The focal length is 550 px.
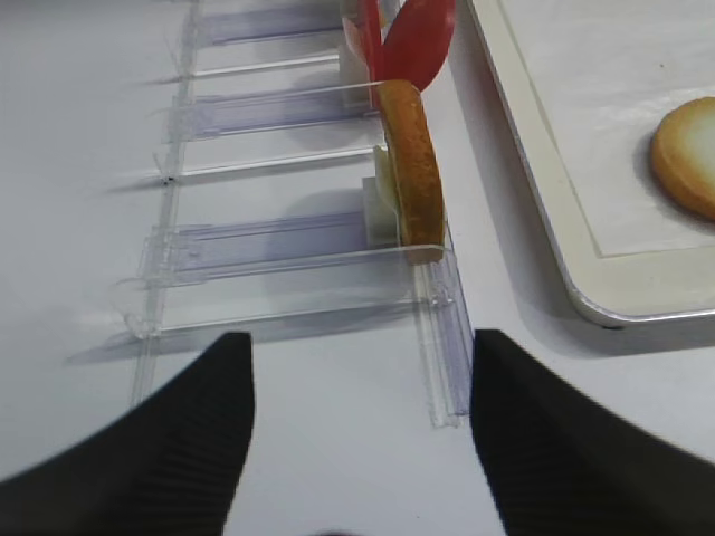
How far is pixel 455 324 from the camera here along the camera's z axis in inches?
11.96

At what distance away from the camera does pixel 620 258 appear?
317 mm

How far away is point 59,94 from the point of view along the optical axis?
443 mm

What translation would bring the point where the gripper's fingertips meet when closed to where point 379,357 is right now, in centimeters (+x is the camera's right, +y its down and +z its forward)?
(1.0, 3.4, 17.6)

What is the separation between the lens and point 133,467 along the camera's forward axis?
6.7cm

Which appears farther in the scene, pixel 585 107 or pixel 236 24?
pixel 236 24

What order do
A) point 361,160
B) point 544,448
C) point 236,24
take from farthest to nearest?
1. point 236,24
2. point 361,160
3. point 544,448

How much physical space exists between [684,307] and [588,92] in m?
0.173

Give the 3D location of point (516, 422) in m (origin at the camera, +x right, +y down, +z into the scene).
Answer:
(0.026, 0.030, 0.091)

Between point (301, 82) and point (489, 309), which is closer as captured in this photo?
point (489, 309)

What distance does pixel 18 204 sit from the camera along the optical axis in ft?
1.243

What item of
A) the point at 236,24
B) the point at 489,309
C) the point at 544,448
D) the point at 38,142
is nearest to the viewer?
the point at 544,448

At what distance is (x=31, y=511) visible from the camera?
5.6 centimetres

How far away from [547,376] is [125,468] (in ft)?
0.218

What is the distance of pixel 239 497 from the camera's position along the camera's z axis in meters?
0.263

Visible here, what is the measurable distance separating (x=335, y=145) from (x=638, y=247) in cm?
20.4

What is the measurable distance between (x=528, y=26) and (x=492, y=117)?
0.346ft

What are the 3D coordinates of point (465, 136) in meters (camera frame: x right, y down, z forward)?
(0.075, -0.075, 0.385)

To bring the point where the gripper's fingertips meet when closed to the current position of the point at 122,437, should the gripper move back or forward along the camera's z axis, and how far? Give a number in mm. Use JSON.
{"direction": "back", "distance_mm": 45}

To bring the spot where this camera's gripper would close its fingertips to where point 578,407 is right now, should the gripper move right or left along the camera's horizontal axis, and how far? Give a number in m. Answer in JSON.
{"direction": "right", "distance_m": 0.032}

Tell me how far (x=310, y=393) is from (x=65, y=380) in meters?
0.137

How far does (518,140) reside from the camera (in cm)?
35.8

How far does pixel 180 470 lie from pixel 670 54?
0.455 m

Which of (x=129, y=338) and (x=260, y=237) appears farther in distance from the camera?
(x=260, y=237)

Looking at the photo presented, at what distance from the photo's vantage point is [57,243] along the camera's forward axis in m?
0.358

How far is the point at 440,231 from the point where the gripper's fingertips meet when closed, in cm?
15.4

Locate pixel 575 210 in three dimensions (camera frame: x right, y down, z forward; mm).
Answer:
(134, -20, 338)
